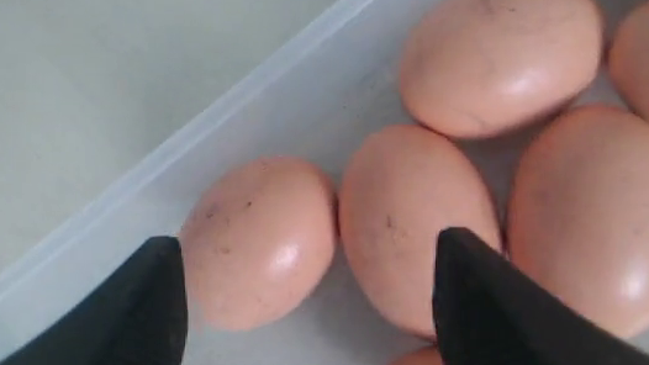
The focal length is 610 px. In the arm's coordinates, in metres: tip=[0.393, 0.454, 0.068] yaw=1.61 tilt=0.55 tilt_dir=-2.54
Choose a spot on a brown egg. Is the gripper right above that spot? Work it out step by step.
Brown egg: at (600, 209)
Spot straight below the gripper: (355, 251)
Offset right in the image ≈ 0.060 m
Offset up in the image ≈ 0.014 m
Image right, in the arm's axes = (cos(yaw), sin(yaw)) = (cos(1.61), sin(1.61)) = (-0.039, 0.999)
Image up, in the arm's axes = (-sin(yaw), cos(yaw)) = (-0.999, -0.039)
Move = offset right × image right + offset up × image up = 0.060 × (-0.039, 0.999) + 0.014 × (-0.999, -0.039) = (-0.016, 0.059) m
Goal = tip + move = (0.393, 0.454) + (-0.016, 0.059) = (0.377, 0.513) m
Distance to move = √((-0.016)² + 0.059²) = 0.061 m
Lined up (within 0.02 m)? 0.061 ≥ 0.02, so no
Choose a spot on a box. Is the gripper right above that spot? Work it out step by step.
Box: at (322, 94)
Spot straight below the gripper: (355, 251)
Offset right in the image ≈ -0.021 m
Offset up in the image ≈ 0.049 m
Image right, in the arm's axes = (cos(yaw), sin(yaw)) = (cos(1.61), sin(1.61)) = (-0.039, 0.999)
Image up, in the arm's axes = (-sin(yaw), cos(yaw)) = (-0.999, -0.039)
Move = offset right × image right + offset up × image up = -0.021 × (-0.039, 0.999) + 0.049 × (-0.999, -0.039) = (-0.048, -0.023) m
Goal = tip + move = (0.393, 0.454) + (-0.048, -0.023) = (0.345, 0.431) m
Distance to move = √((-0.048)² + (-0.023)²) = 0.053 m
Lined up (within 0.02 m)? 0.053 ≥ 0.02, so no
